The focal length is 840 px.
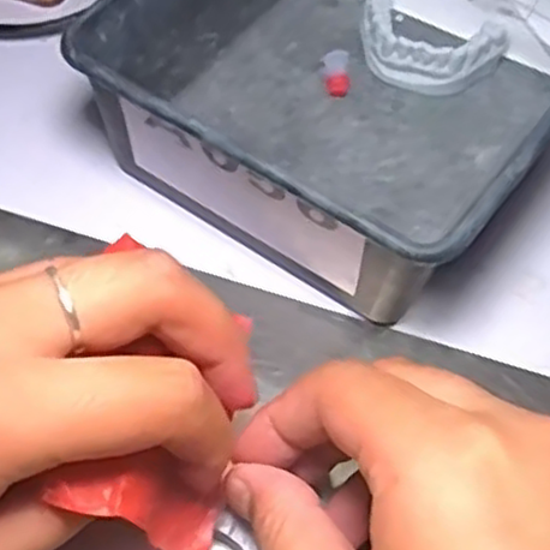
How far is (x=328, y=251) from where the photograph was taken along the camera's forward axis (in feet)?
1.031

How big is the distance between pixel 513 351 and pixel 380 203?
0.256 ft

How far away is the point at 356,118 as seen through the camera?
1.188ft

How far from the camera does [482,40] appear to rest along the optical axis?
1.206 feet

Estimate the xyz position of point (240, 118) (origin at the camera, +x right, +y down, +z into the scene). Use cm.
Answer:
(-1.5, -6.4, 35.9)

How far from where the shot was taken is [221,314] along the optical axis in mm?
229

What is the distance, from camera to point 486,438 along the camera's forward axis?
180mm

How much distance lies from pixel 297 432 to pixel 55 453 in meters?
0.072

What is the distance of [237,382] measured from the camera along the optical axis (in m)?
0.240

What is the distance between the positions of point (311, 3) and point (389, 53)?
0.194 feet

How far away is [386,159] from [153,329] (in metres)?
0.168

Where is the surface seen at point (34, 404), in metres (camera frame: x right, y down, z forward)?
(-0.054, 0.029, 0.183)

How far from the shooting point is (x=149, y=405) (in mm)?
193

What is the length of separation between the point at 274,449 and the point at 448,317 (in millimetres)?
103

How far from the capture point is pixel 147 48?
332mm

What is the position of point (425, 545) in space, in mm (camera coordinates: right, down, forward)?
(31, 56, 171)

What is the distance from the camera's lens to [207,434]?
0.208 meters
